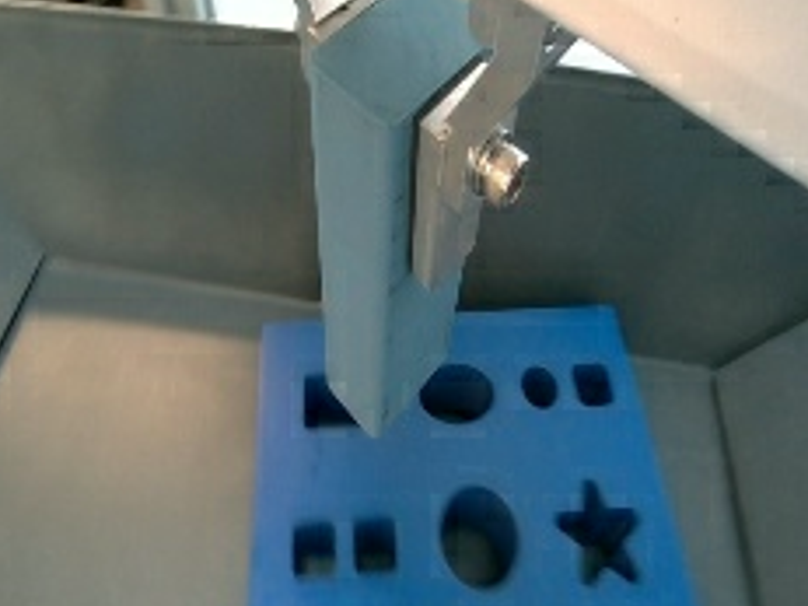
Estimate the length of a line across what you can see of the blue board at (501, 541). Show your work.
Real size ~ 22.4 cm
Endpoints: (257, 541), (676, 541)
Size in the image = 676 - 257 = 419 px
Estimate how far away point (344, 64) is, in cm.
11.6
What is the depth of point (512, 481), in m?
0.304
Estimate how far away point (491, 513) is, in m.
0.314
